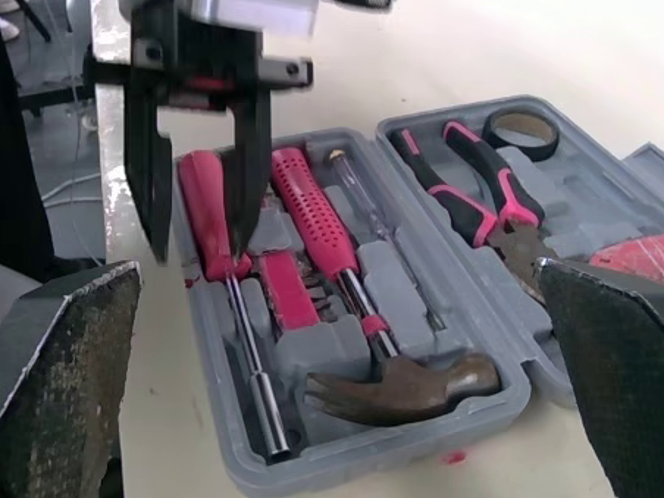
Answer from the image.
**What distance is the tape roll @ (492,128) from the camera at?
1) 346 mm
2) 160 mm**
1

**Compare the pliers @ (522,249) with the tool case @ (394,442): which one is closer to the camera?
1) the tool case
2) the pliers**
1

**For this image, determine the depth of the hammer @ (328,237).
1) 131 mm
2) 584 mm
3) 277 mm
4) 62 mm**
3

